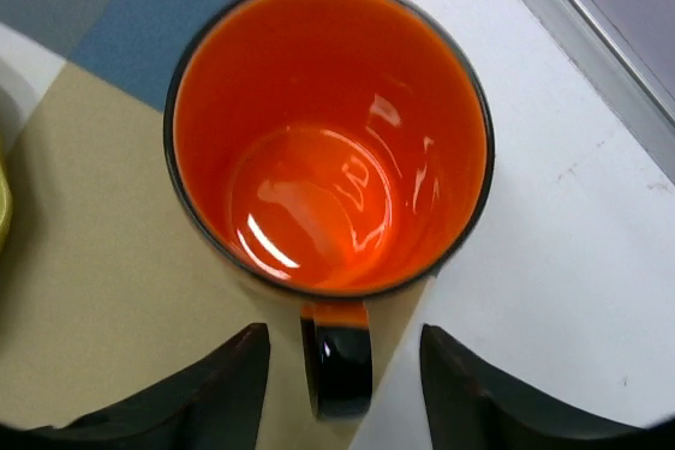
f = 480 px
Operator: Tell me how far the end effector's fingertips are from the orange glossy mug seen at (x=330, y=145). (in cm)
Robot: 8.1
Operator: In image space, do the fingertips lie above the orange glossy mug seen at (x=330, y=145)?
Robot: no
